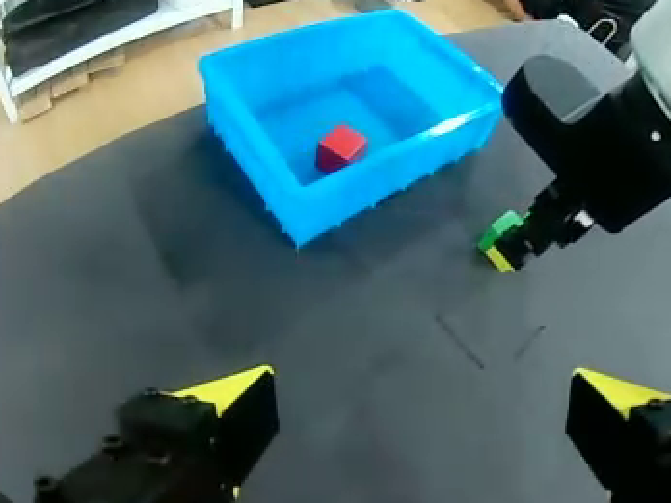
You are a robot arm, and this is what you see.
Input: depth of the red cube seen at <342, 147>
Use a full sentence.
Output: The scene depth at the red cube seen at <342, 147> is 31.2 centimetres.
Input: depth from camera for pixel <187, 51>
Use a full sentence.
Output: In this image, the depth of pixel <187, 51> is roughly 152.8 centimetres.
Input: Could you estimate how far pixel <625, 307> is from the camera? Use a full sentence.
Output: Pixel <625, 307> lies at roughly 30.3 centimetres from the camera.
Input: need distance the red cube seen at <342, 147> to the box seen at <348, 110>
Use a full sentence.
Output: distance from the red cube seen at <342, 147> to the box seen at <348, 110> is roughly 8.3 centimetres
Input: Is pixel <442, 27> further away from the camera than the box seen at <348, 110>? Yes or no?
Output: Yes
Input: If you measured straight from pixel <477, 10> to pixel <442, 27> with a ruler, what would you get? Use a full sentence.
Output: The 3D distance between pixel <477, 10> and pixel <442, 27> comes to 46.5 centimetres.
Input: For pixel <459, 263> and pixel <477, 10>, which is farther from the camera? Use a full sentence.
Output: For pixel <459, 263> versus pixel <477, 10>, the deeper object is pixel <477, 10>.
